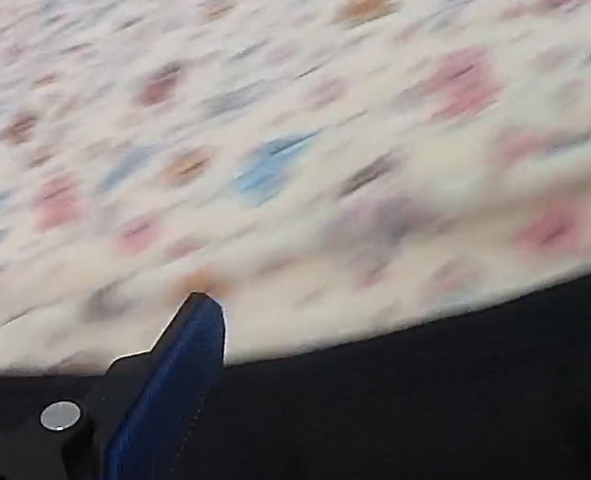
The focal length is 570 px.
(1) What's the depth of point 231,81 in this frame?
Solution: 33.2 centimeters.
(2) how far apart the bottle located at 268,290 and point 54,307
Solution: I can't spot any bottle.
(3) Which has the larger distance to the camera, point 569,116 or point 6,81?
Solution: Point 6,81.
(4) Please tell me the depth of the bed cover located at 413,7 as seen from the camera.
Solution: 28.8 centimeters.
